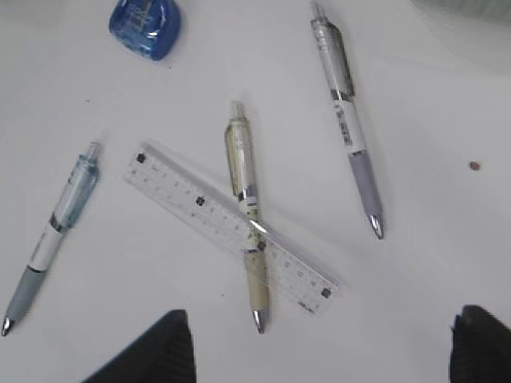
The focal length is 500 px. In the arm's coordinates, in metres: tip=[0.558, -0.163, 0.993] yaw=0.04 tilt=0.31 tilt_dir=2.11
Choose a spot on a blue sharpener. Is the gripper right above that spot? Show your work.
Blue sharpener: pixel (144, 20)
Where the gripper would land: (361, 207)
Gap right in the picture ≈ -0.135 m
Gap up in the picture ≈ 0.113 m
Picture right, in the arm's axes = (cos(yaw), sin(yaw)) = (cos(0.04), sin(0.04)) = (0.999, 0.040)
Picture up, in the arm's axes = (-sin(yaw), cos(yaw)) = (-0.040, 0.999)
Move = gap right × picture right + gap up × picture up = -0.135 × (0.999, 0.040) + 0.113 × (-0.040, 0.999) = (-0.139, 0.107) m
Goal = tip + move = (0.558, -0.163) + (-0.139, 0.107) = (0.419, -0.056) m
Distance to move = √((-0.139)² + 0.107²) = 0.175 m
Lined up (within 0.02 m)? 0.175 ≥ 0.02, so no
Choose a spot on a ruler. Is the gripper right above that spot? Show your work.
Ruler: pixel (211, 212)
Where the gripper would land: (361, 207)
Gap right in the picture ≈ -0.097 m
Gap up in the picture ≈ -0.005 m
Picture right, in the arm's axes = (cos(yaw), sin(yaw)) = (cos(0.04), sin(0.04)) = (0.999, 0.040)
Picture up, in the arm's axes = (-sin(yaw), cos(yaw)) = (-0.040, 0.999)
Move = gap right × picture right + gap up × picture up = -0.097 × (0.999, 0.040) + (-0.005) × (-0.040, 0.999) = (-0.097, -0.009) m
Goal = tip + move = (0.558, -0.163) + (-0.097, -0.009) = (0.461, -0.172) m
Distance to move = √((-0.097)² + (-0.009)²) = 0.097 m
Lined up (within 0.02 m)? 0.097 ≥ 0.02, so no
